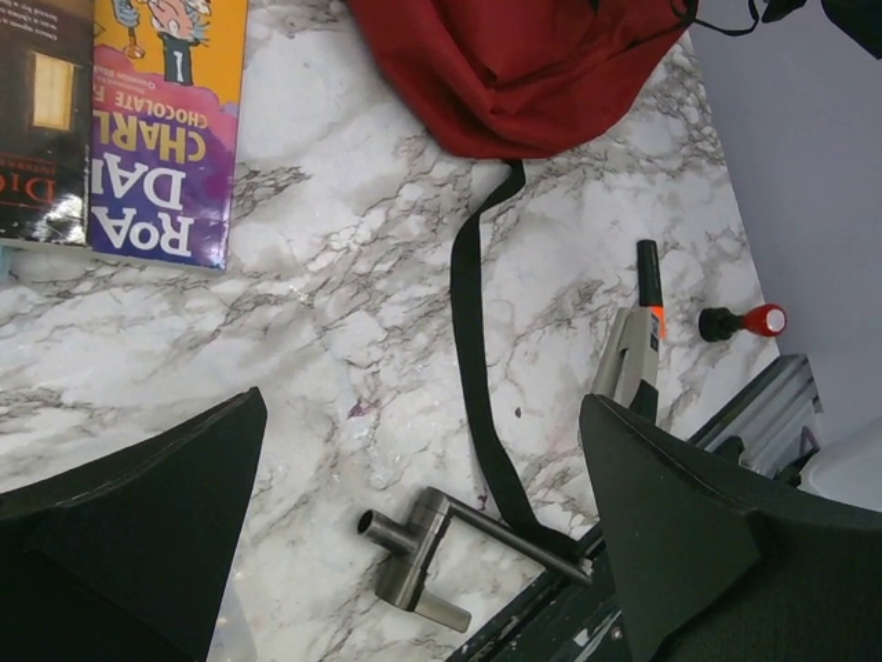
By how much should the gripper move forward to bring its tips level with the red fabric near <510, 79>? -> 13.8 in ahead.
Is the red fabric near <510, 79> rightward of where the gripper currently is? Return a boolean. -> True
